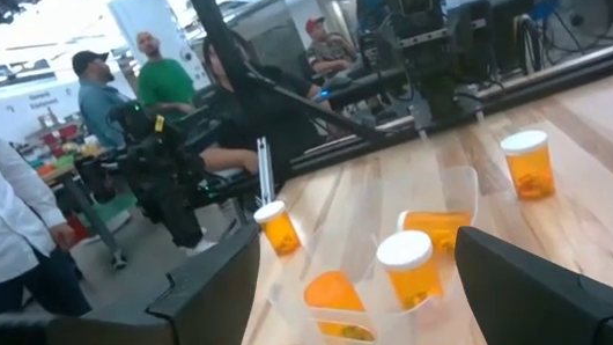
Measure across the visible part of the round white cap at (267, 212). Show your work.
Real size ≈ 4.5 cm
Endpoints: (254, 219), (284, 204)
Apparent size = √((284 − 254)² + (219 − 204)²) = 34 px
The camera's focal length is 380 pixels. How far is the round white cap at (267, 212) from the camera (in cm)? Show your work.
Depth = focal length × real size ÷ apparent size = 380 × 4.5 ÷ 34 = 50.3 cm
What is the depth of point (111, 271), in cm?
319.7
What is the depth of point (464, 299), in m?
0.32
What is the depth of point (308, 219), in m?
0.60
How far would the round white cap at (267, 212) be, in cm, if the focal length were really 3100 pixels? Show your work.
Depth = focal length × real size ÷ apparent size = 3100 × 4.5 ÷ 34 = 410.3 cm
